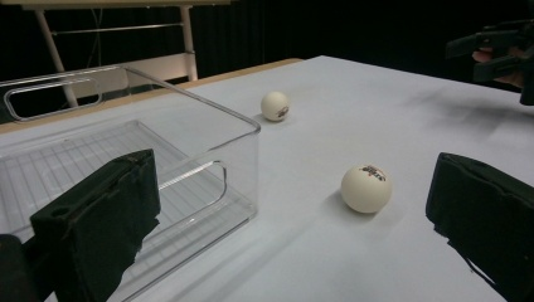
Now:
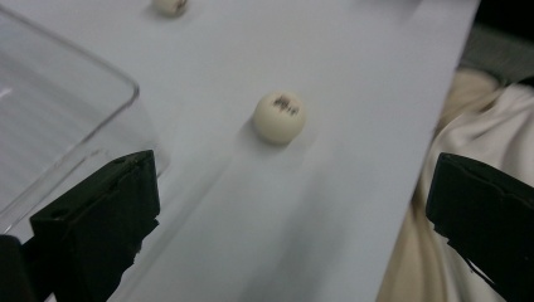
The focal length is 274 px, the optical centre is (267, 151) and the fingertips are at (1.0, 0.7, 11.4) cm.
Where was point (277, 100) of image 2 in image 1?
[365, 168]
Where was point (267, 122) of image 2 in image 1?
[355, 187]
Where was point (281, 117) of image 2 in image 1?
[370, 181]
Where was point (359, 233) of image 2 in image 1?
out of view
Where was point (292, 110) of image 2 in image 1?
[380, 177]
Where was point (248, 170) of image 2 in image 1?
[332, 233]
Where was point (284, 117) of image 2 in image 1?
[373, 181]
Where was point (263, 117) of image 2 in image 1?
[351, 183]
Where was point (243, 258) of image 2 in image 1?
out of view
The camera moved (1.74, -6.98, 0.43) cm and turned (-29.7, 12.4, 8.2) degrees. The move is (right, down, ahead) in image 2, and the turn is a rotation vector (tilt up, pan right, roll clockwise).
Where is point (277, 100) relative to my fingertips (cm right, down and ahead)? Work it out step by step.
In image 1: (365, 168)
Lens distortion: small
With the camera's turn undone = (365, 168) rotated by (29.7, -12.4, -8.2) degrees = (299, 8)
Shift in y = 8 - 100 = -92 px
Pixels from centre = 8 - 151 = -143 px
Depth = (focal length * move down - pixels from centre * move ahead) / shift = (274 * (-6.98) - (-143) * 0.43) / (-92) = (-1912.52 - (-61.49)) / (-92) = -1851.03 / (-92) = 20.1 cm
Right of the camera = (x - centre x) * depth / focal length = (277 - 267) * 20.1 / 274 = 0.7 cm
Down from the camera = (y - centre y) * depth / focal length = (100 - 151) * 20.1 / 274 = -3.7 cm
Offset = (right, down, depth) - fingertips = (0.7, -3.7, 20.1) - (1.0, 0.7, 11.4) = (-0.3, -4.4, 8.7) cm
If I closed now, would that point be between the fingertips? no
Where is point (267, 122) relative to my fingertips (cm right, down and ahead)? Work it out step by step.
In image 1: (355, 187)
Lens distortion: small
With the camera's turn undone = (355, 187) rotated by (29.7, -12.4, -8.2) degrees = (290, 31)
Shift in y = 31 - 122 = -91 px
Pixels from centre = 31 - 151 = -120 px
Depth = (focal length * move down - pixels from centre * move ahead) / shift = (274 * (-6.98) - (-120) * 0.43) / (-91) = (-1912.52 - (-51.6)) / (-91) = -1860.92 / (-91) = 20.4 cm
Right of the camera = (x - centre x) * depth / focal length = (267 - 267) * 20.4 / 274 = 0.0 cm
Down from the camera = (y - centre y) * depth / focal length = (122 - 151) * 20.4 / 274 = -2.2 cm
Offset = (right, down, depth) - fingertips = (0.0, -2.2, 20.4) - (1.0, 0.7, 11.4) = (-1.0, -2.9, 9.0) cm
If I closed now, would that point be between the fingertips? no
